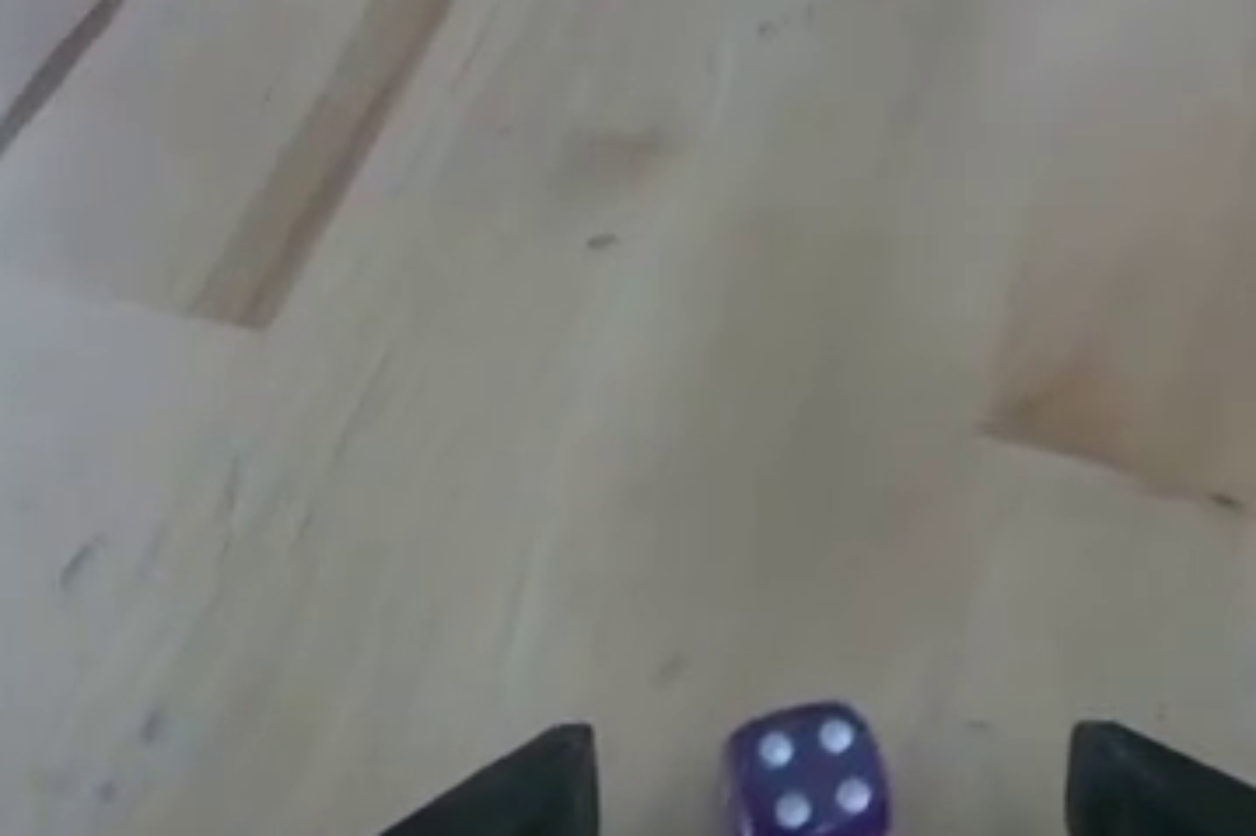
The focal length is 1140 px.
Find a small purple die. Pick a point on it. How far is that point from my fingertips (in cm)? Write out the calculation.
Where the fingertips would meet: pixel (842, 764), depth ≈ 11.0 cm
Small purple die: pixel (806, 788), depth ≈ 10.8 cm
Ahead = object depth - fingertip depth = 10.8 - 11.0 = -0.2 cm
Right of the fingertips ≈ -0.4 cm
Down from the fingertips ≈ 0.2 cm
Straight-line distance = √(ahead² + right² + down²) = √((-0.2)² + (-0.4)² + 0.2²) = 0.5 cm
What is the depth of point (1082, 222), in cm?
15.6
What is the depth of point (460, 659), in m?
0.120
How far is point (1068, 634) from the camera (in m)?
0.128
